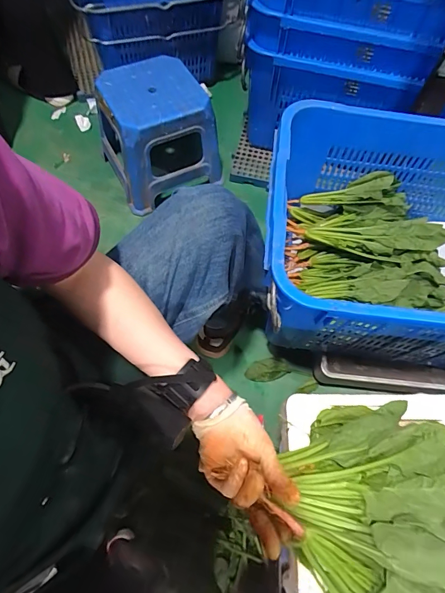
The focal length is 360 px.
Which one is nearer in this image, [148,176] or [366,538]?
[366,538]

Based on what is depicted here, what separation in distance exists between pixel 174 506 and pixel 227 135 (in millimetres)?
1074

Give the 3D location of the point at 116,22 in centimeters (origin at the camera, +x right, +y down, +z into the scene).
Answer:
(-29.7, -77.2, 101.5)

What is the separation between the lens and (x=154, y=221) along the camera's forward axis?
1.425 feet

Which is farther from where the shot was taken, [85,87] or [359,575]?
[85,87]

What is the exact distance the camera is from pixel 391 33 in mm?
713

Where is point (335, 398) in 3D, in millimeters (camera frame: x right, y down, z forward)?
(145, 130, 463)

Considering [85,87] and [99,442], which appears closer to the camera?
[99,442]

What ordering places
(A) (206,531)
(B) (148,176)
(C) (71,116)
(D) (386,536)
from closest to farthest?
(D) (386,536) < (A) (206,531) < (B) (148,176) < (C) (71,116)

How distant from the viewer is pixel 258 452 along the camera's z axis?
373 millimetres

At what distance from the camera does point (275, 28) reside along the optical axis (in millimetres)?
773

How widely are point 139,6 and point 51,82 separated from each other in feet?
1.289

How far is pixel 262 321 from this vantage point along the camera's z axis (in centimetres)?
89.7

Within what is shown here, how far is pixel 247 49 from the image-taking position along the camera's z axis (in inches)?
33.04

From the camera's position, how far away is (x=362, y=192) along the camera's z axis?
76.8cm

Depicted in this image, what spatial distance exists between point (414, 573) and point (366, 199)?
64.4cm

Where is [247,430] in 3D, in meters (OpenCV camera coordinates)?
(0.026, 0.141, 0.381)

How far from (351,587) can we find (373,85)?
35.99 inches

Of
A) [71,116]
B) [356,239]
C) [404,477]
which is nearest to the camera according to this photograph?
[404,477]

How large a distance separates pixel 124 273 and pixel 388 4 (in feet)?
2.313

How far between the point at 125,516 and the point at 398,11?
41.37 inches

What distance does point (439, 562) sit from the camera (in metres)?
0.327

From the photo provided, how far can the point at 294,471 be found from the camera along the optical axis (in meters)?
0.396
